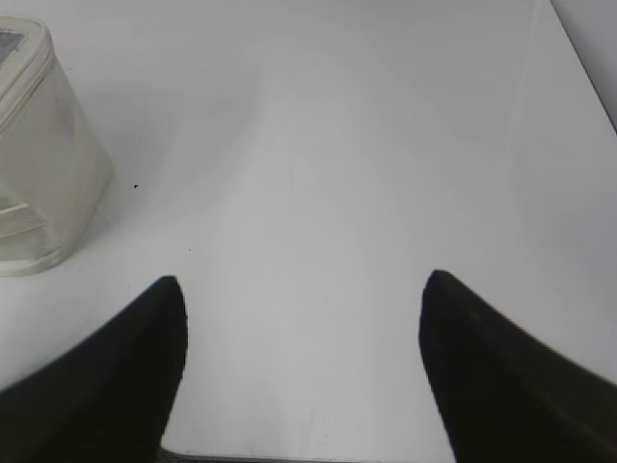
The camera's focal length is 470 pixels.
Measured from the camera, the point at column 449, row 414 is 0.105 metres away.
From where the picture was taken, the point at column 401, row 83 is about 0.490 metres away.
The nearer to the camera, of the point at column 551, row 360 and the point at column 63, row 133, is the point at column 551, row 360.
Measured from the camera, the point at column 147, row 424 is 0.096 metres away.
